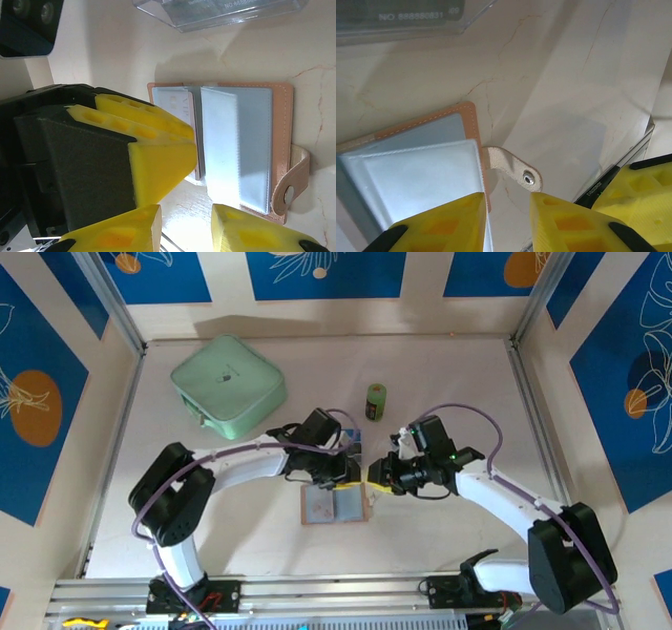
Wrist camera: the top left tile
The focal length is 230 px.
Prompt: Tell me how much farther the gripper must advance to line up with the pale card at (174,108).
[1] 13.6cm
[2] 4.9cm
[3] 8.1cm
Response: 1

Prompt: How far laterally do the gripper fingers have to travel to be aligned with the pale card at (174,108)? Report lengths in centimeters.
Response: left 1.1cm

